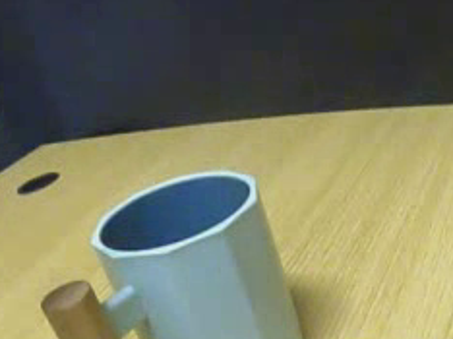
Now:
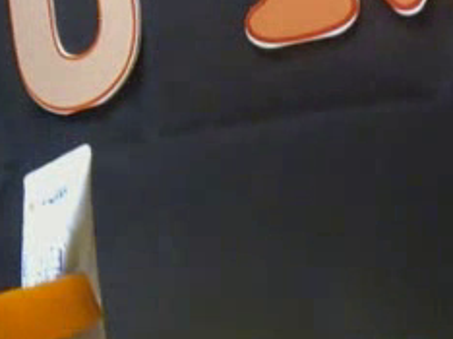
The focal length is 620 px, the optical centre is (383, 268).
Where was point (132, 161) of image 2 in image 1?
out of view
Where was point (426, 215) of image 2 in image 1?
out of view
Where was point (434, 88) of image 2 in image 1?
out of view
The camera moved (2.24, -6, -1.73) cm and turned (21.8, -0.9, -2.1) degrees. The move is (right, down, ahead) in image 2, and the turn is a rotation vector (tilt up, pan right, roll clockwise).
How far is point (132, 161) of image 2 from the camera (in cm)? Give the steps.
In image 1: out of view, so can't triangulate
Depth ≈ 68.2 cm
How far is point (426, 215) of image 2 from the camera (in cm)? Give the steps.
In image 1: out of view, so can't triangulate
Depth ≈ 57.7 cm
